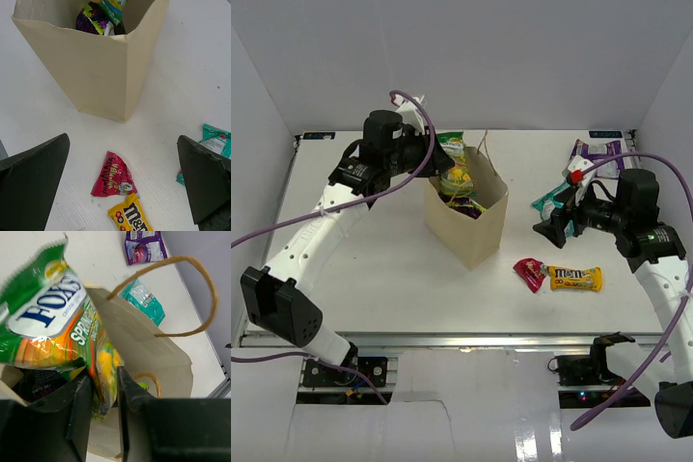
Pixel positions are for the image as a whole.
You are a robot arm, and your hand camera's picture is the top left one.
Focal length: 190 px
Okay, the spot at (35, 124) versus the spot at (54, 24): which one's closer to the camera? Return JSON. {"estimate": "spot at (54, 24)"}
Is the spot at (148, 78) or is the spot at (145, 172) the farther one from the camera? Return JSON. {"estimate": "spot at (148, 78)"}
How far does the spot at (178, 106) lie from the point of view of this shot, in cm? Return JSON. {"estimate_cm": 42.6}
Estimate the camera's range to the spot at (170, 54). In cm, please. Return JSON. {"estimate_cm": 47.4}
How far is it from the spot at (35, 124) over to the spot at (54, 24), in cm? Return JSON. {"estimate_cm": 23.7}
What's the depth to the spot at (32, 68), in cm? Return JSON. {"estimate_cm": 47.3}
